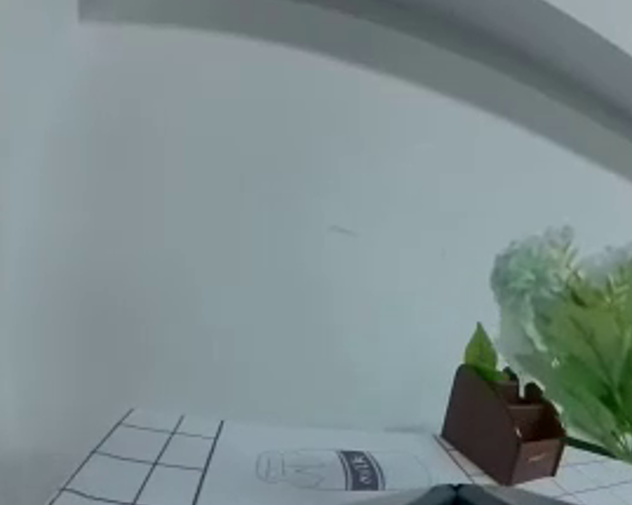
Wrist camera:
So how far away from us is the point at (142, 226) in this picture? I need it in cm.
59.1 centimetres
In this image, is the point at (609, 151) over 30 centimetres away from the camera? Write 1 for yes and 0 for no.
1
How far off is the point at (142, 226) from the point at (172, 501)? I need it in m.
0.425 metres
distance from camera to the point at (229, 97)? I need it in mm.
596 millimetres
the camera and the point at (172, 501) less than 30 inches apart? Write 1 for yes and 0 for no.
1
